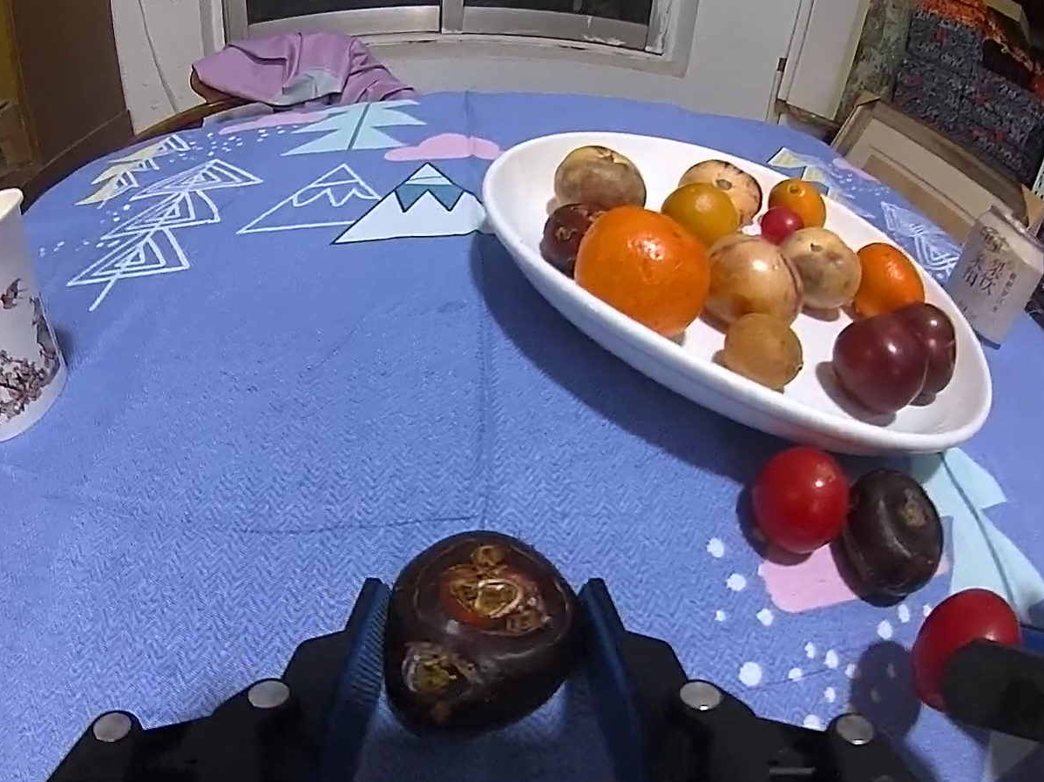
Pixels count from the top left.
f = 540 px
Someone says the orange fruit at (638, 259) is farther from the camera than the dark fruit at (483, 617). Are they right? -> yes
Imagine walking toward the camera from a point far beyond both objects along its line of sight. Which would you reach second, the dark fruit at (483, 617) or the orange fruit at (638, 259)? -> the dark fruit
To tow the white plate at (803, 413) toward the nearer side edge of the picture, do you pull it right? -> yes
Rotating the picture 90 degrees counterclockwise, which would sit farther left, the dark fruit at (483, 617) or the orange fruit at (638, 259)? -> the orange fruit
